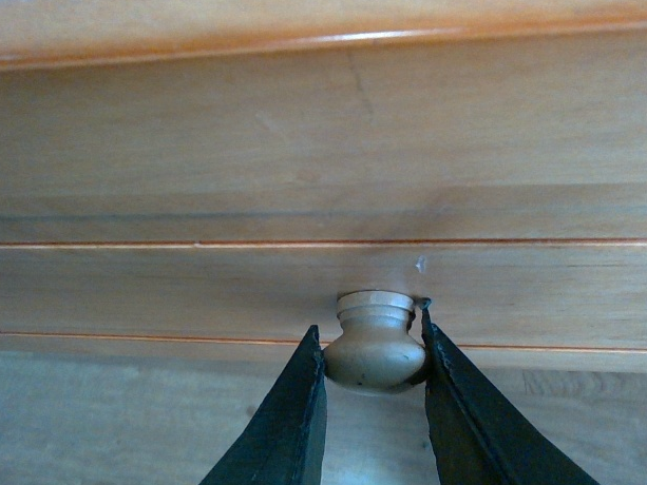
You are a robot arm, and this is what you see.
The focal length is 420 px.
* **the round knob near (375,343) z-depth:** 3.3 inches
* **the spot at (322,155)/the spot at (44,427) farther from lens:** The spot at (44,427)
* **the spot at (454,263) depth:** 3.0 inches
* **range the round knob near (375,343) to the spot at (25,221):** 2.6 inches
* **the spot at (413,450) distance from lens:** 15.1 inches
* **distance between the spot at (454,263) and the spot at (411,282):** 0.5 inches
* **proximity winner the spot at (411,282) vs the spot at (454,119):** The spot at (454,119)
